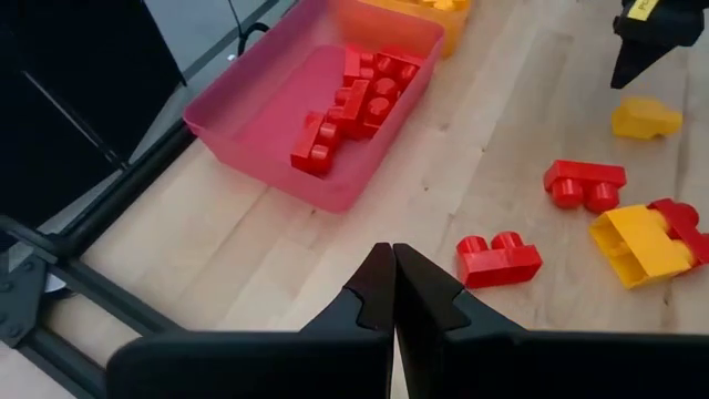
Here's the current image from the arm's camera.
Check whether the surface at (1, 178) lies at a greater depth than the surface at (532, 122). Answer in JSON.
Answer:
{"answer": true}
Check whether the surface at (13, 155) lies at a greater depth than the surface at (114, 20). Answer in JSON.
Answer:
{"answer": false}
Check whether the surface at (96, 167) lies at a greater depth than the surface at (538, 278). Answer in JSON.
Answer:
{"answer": true}
